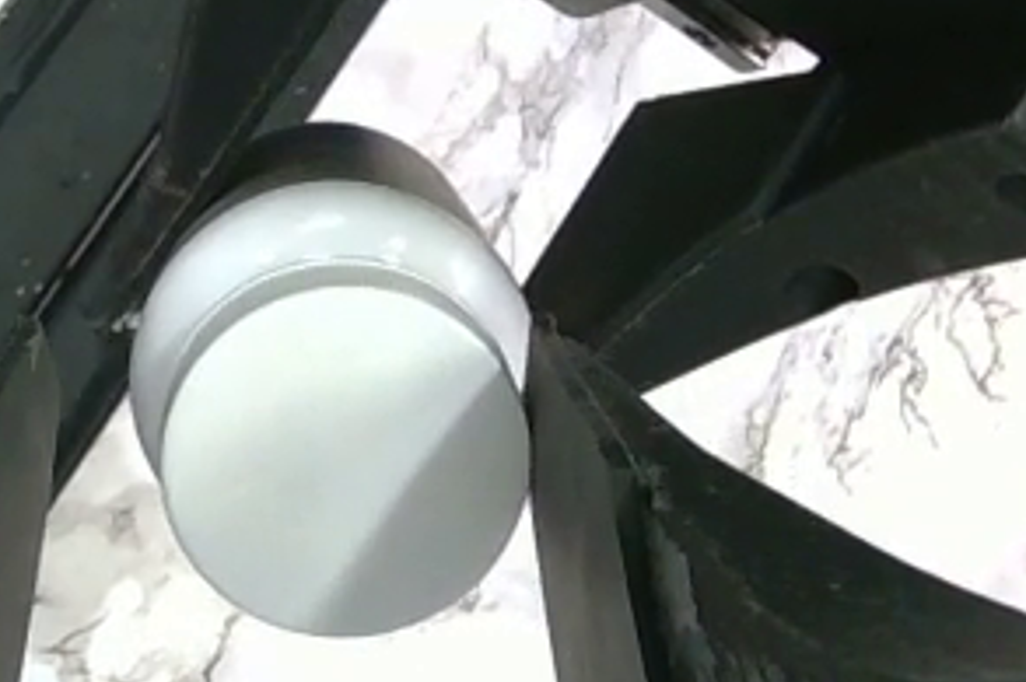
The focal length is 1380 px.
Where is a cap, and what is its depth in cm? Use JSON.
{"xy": [334, 417], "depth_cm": 14.2}
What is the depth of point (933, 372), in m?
0.42
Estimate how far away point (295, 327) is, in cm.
14.0
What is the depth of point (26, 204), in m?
0.41
